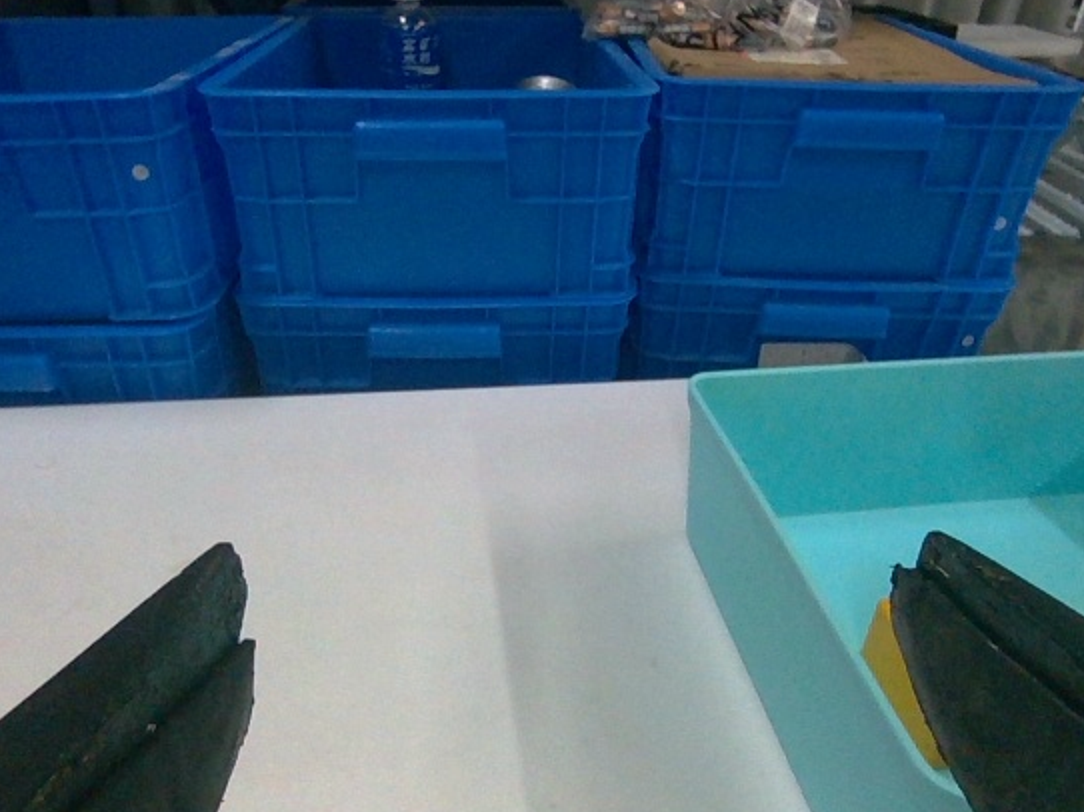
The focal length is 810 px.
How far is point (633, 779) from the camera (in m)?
0.34
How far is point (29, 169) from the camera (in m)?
0.52
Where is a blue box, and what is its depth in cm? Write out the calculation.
Position in the image: (343, 343)
Endpoints: (253, 344), (619, 342)
Size in pixels = √((619 − 253)² + (344 − 342)²) = 366 px
Real size ≈ 29.2 cm
Depth = focal length × real size / size in pixels = 810 × 29.2 / 366 = 64.6 cm
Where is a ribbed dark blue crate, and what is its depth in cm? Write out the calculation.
Position in the image: (481, 187)
Endpoints: (227, 156), (637, 153)
Size in pixels = √((637 − 227)² + (156 − 153)²) = 410 px
Real size ≈ 28.9 cm
Depth = focal length × real size / size in pixels = 810 × 28.9 / 410 = 57.1 cm
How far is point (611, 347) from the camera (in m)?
0.66
